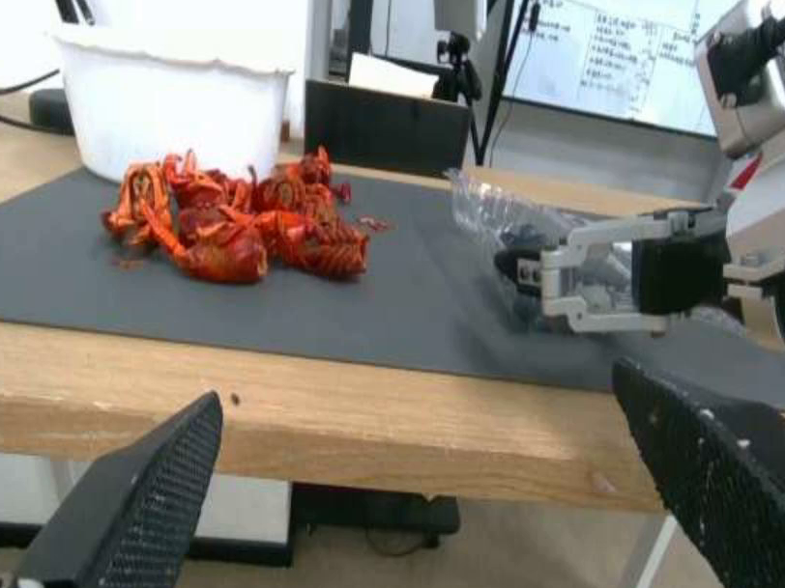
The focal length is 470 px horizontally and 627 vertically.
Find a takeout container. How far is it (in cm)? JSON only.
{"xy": [151, 93], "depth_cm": 38.7}
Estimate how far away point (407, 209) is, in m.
0.504
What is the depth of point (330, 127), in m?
0.638
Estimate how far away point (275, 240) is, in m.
0.319
